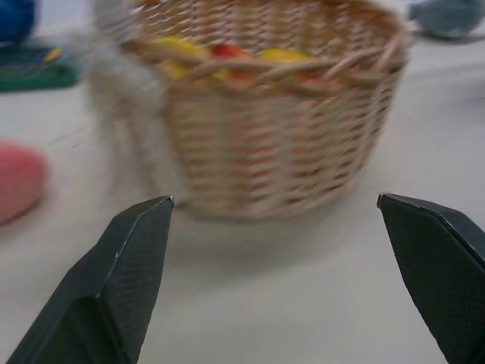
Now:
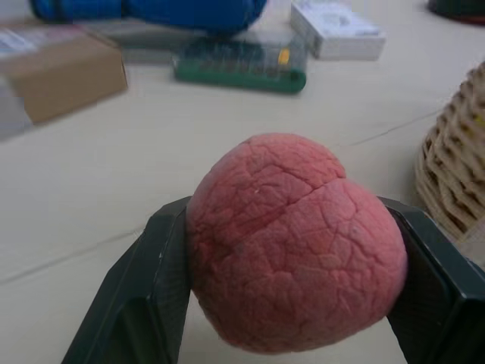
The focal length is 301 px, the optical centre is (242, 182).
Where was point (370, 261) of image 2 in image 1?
moved
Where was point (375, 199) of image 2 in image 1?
moved
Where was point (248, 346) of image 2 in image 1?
on the gripper
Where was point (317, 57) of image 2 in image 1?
hidden
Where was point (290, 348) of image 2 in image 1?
on the gripper
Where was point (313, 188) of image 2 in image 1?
moved
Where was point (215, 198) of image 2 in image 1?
moved
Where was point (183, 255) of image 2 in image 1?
on the gripper
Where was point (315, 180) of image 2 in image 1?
moved
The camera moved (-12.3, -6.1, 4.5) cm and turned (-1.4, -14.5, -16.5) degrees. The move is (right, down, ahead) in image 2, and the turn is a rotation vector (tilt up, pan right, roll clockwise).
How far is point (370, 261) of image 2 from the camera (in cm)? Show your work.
Same point in image 1: it moved, so can't triangulate
Depth ≈ 6.2 cm
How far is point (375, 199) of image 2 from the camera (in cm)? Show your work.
Same point in image 1: it moved, so can't triangulate
Depth ≈ 7.2 cm
